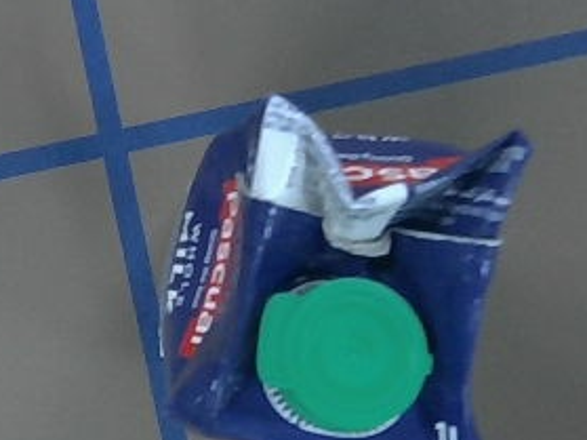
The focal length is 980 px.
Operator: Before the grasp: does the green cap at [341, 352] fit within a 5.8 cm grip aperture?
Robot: Yes.
